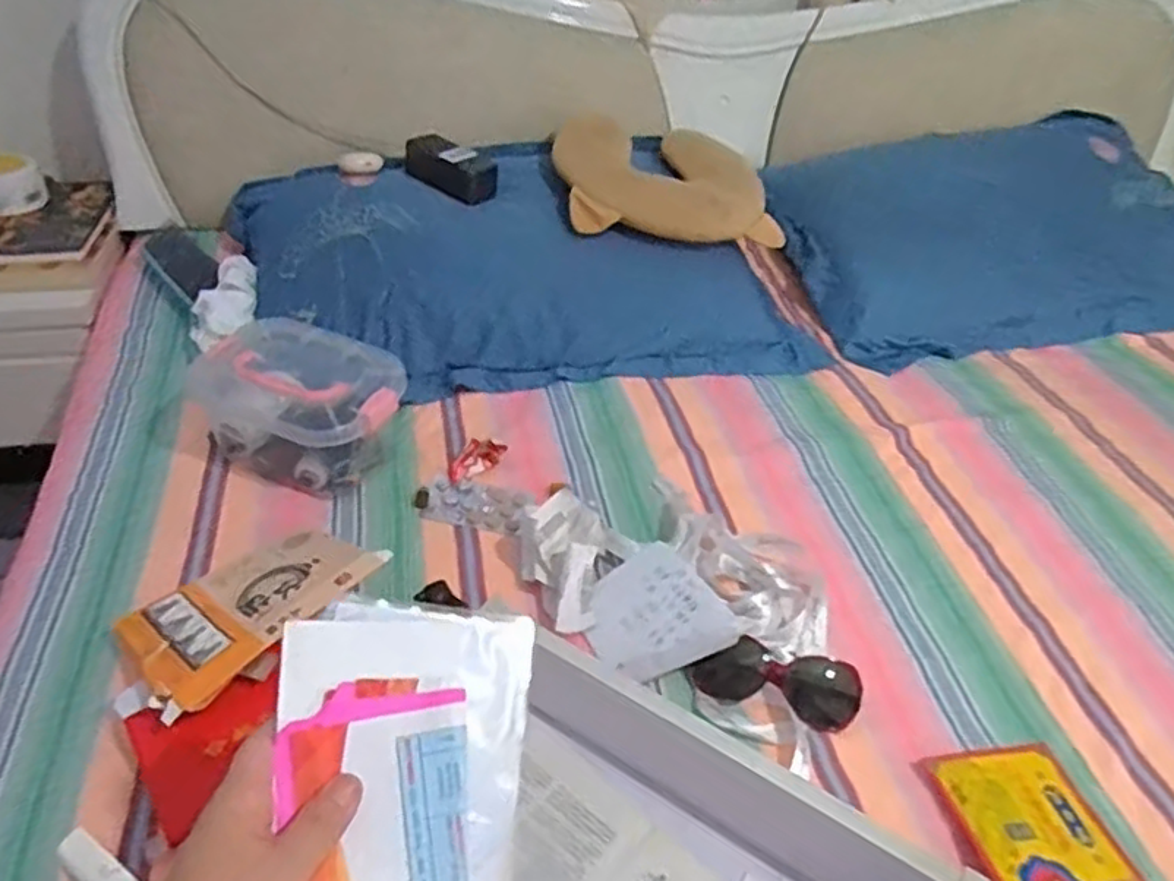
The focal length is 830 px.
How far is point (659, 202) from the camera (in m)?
1.112
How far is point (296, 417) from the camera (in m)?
0.817
